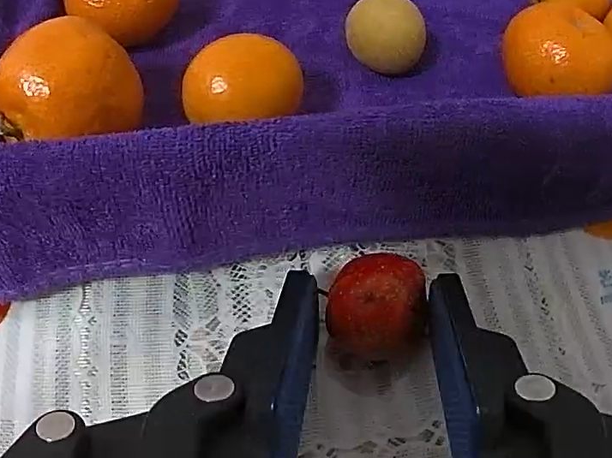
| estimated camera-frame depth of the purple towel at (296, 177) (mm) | 117 |
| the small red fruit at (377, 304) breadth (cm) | 2 |
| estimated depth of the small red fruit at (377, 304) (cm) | 11 |
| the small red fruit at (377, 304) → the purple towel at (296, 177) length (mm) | 33 |
